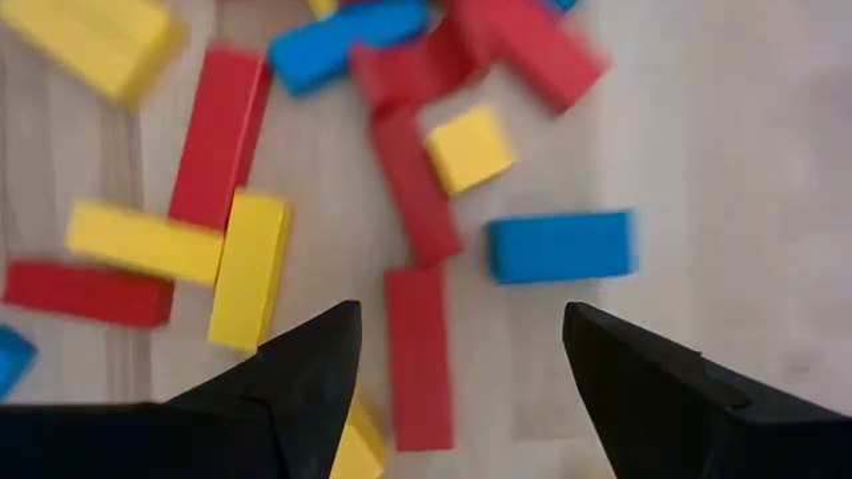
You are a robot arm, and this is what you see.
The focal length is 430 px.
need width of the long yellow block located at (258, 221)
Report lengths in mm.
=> 28 mm
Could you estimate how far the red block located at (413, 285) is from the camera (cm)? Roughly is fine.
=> 21 cm
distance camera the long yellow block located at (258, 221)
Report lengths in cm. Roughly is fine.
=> 21 cm
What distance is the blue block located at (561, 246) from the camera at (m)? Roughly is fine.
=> 0.19 m
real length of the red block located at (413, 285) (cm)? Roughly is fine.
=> 9 cm
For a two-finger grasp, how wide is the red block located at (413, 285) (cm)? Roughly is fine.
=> 3 cm
